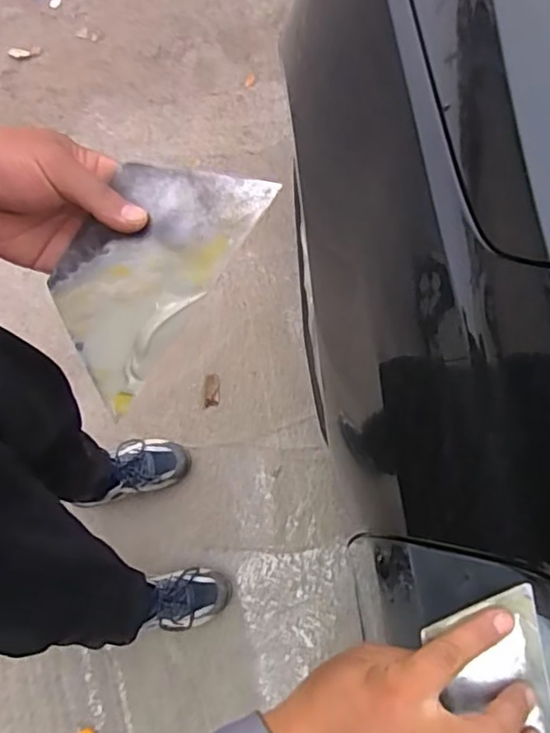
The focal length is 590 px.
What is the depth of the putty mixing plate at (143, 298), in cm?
38.3
